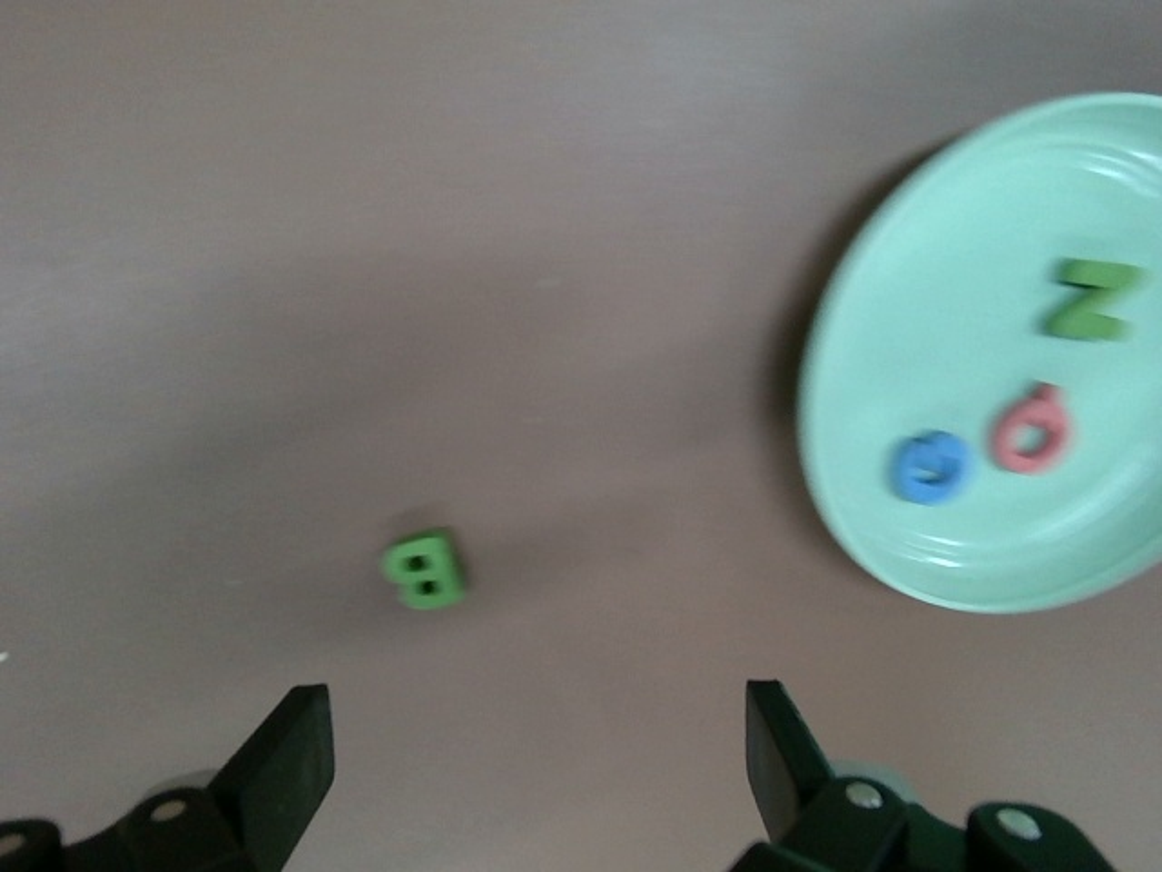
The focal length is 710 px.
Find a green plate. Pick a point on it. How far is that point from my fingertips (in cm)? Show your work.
Where the fingertips would meet: pixel (539, 694), depth ≈ 16.4 cm
Green plate: pixel (930, 336), depth ≈ 27.4 cm
Ahead = object depth - fingertip depth = 27.4 - 16.4 = 11.0 cm
Right of the fingertips ≈ 14.6 cm
Down from the fingertips ≈ -10.0 cm
Total distance = √(ahead² + right² + down²) = √(11.0² + 14.6² + (-10.0)²) = 20.8 cm
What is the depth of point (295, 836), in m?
0.13
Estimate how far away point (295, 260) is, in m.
0.25
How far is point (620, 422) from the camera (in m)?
0.28
